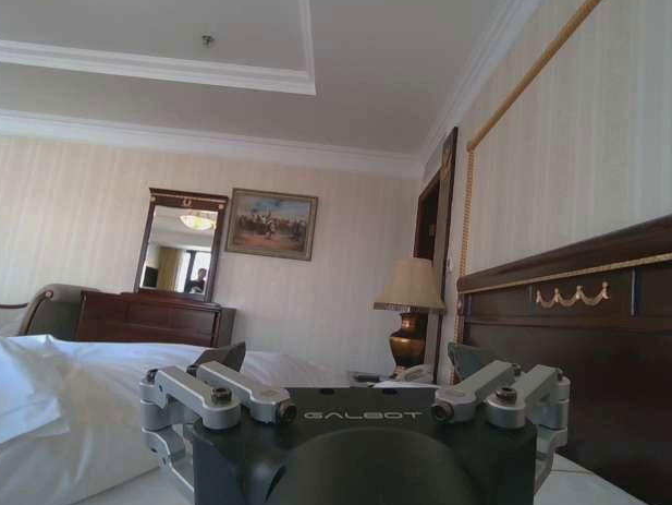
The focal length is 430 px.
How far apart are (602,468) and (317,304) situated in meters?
2.986

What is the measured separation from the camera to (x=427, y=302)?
95.70 inches

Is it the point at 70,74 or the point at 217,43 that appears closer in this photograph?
the point at 217,43

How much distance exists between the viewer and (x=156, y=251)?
3.858 meters

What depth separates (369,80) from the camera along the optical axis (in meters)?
2.859

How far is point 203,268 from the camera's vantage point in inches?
151.32

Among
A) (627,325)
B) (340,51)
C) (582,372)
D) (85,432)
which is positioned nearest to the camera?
(85,432)

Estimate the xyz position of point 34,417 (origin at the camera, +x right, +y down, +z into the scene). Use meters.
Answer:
(-0.448, 0.245, 0.619)

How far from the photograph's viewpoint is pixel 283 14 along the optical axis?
247.2cm

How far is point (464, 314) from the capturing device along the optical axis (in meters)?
2.021

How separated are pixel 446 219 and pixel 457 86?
0.864 metres

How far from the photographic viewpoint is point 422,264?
254.8 cm

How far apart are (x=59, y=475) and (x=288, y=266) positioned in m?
3.250

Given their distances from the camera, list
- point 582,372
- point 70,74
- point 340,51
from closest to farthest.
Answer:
point 582,372
point 340,51
point 70,74

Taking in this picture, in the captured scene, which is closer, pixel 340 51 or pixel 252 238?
pixel 340 51

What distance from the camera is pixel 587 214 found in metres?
1.198

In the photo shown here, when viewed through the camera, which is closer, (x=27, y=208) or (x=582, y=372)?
(x=582, y=372)

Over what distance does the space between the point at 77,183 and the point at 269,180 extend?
72.05 inches

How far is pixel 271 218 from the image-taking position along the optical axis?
3.941 metres

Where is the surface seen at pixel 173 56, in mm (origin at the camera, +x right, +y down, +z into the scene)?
(-1155, -1398, 2996)

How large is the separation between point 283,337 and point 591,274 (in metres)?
3.030

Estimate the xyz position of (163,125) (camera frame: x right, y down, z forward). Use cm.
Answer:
(-161.4, -118.7, 395.4)

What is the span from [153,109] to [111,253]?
4.470 feet
